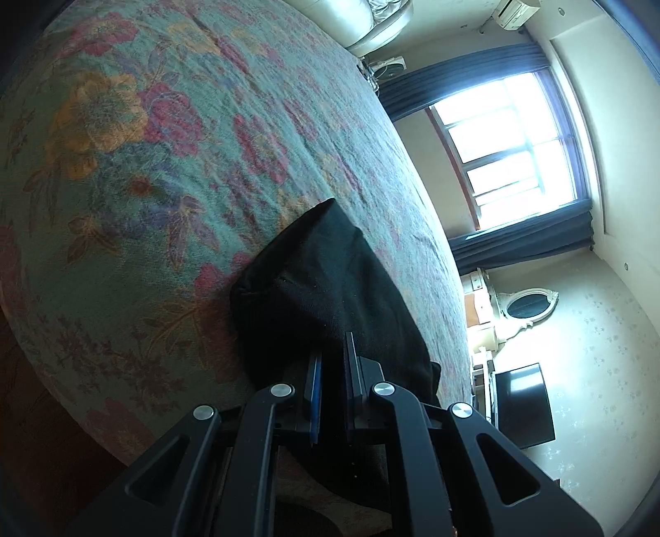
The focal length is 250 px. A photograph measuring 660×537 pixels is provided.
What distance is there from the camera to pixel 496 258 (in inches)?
115.05

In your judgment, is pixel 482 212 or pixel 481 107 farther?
pixel 482 212

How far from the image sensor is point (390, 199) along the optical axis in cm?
55.7

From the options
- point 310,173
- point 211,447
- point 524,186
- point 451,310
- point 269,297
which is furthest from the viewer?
point 524,186

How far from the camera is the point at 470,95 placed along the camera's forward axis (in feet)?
7.283

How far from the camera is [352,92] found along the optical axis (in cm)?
65.1

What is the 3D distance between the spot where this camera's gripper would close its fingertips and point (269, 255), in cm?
6.6

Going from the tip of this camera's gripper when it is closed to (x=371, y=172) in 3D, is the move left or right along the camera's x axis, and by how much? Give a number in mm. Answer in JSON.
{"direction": "right", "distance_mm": 85}

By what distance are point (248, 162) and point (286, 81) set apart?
0.224 metres

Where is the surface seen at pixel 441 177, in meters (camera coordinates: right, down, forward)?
(1.424, -1.286, 2.859)

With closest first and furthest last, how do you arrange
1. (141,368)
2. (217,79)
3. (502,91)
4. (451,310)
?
(141,368), (217,79), (451,310), (502,91)

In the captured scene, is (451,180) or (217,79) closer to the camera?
(217,79)

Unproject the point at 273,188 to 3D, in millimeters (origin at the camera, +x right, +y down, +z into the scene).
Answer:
(-49, -75, 200)

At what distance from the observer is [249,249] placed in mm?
161

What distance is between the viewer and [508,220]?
286.4 centimetres

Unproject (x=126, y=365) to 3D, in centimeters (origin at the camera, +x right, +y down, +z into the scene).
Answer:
(-8.9, 3.9, 7.8)

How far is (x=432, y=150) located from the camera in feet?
8.918

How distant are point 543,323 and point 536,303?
1.233ft

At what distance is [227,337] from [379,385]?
8.9cm

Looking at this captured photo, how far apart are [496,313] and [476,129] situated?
2368 millimetres

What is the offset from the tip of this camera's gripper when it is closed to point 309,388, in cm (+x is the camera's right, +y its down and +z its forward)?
(-0.7, 0.2, -5.3)

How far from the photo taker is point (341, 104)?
491 mm

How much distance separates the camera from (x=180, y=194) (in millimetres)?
120

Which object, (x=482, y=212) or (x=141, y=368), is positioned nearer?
(x=141, y=368)

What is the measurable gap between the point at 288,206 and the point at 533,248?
3782 mm

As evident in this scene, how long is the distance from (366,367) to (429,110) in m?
3.361

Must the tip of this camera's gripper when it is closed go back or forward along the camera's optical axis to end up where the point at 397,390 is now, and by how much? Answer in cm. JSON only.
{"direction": "back", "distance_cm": 5.6}
